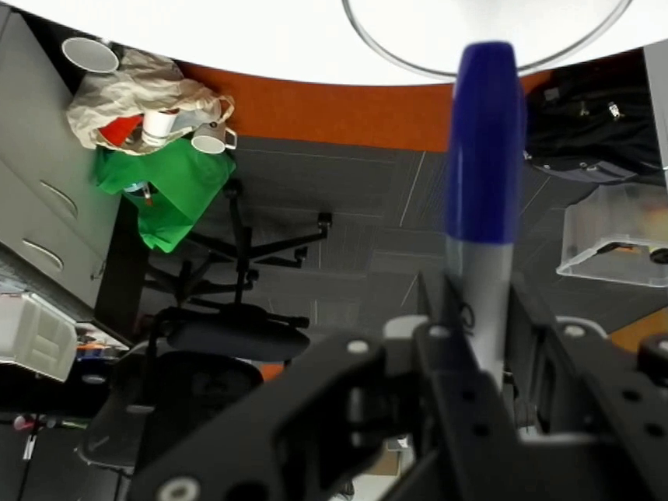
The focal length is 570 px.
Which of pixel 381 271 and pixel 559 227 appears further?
pixel 381 271

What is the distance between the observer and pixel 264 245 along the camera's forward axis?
2.570 m

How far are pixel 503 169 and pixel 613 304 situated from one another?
3492 mm

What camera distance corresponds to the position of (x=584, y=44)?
0.175 meters

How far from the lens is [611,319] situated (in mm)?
3549

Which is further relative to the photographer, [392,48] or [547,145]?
[547,145]

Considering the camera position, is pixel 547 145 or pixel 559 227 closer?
pixel 547 145

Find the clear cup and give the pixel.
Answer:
(424,9)

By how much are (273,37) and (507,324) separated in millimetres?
218

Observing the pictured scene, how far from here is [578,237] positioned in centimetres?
207.5

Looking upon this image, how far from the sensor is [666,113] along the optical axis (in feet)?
3.661

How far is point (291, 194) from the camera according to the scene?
2.211 metres

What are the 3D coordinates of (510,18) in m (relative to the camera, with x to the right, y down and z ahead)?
(0.055, -0.073, 0.175)

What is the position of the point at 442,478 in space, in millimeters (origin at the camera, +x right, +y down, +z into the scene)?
(16, 34, 85)

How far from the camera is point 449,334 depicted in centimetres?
12.5

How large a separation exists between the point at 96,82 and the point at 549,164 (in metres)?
1.221

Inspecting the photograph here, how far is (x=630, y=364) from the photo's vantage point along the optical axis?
0.365ft

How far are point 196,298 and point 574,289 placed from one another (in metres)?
2.060
